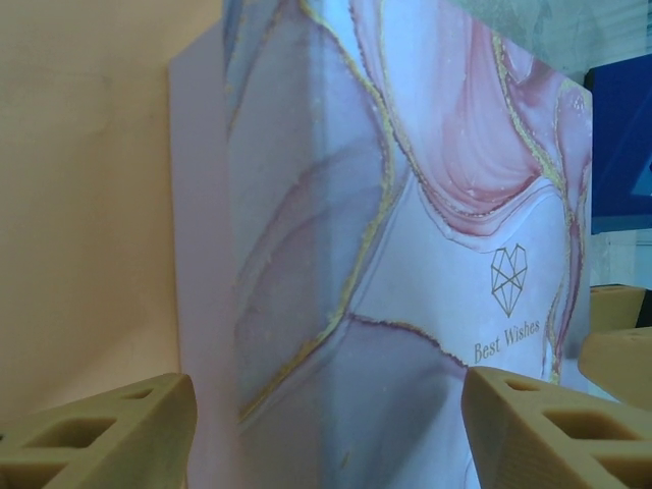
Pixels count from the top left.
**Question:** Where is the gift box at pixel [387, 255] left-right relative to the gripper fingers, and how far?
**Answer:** right 0.5 inches

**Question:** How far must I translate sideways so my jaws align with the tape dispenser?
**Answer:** right 10.2 inches

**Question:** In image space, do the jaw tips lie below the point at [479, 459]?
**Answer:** no

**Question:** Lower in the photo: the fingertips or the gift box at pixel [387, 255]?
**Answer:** the fingertips

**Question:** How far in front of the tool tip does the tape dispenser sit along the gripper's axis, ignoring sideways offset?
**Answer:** 10.9 inches

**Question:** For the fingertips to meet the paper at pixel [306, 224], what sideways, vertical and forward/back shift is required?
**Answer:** left 0.1 inches, up 1.8 inches, back 0.3 inches

